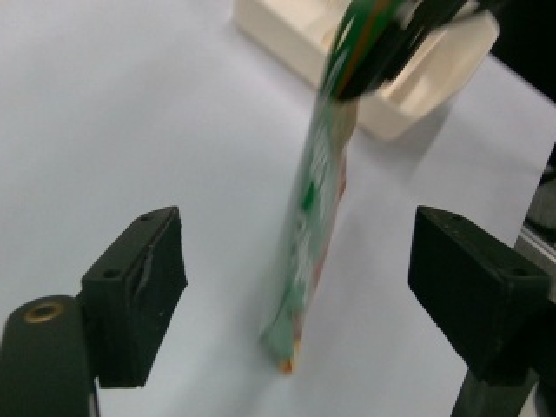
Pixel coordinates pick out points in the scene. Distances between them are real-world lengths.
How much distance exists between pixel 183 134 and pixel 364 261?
0.605ft

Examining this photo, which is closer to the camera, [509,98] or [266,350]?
[266,350]

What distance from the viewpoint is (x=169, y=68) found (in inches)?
13.30

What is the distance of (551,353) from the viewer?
0.067 m

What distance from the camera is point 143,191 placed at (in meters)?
0.281

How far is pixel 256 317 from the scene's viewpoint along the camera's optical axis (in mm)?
269

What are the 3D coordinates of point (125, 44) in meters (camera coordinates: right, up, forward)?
(-0.138, 0.149, 0.334)

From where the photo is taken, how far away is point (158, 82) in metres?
0.327

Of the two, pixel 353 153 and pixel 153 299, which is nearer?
pixel 153 299

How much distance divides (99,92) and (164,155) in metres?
0.077

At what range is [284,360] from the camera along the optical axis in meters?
0.262

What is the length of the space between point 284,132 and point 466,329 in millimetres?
287

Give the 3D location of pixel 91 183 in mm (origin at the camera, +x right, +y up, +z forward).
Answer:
(-138, 19, 271)

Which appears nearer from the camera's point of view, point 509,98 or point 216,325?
point 216,325

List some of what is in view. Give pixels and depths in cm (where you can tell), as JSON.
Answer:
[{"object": "pouch", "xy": [318, 200]}, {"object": "tray", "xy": [414, 96], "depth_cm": 42.1}]

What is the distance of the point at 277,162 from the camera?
13.05 inches

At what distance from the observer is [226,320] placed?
0.859 feet
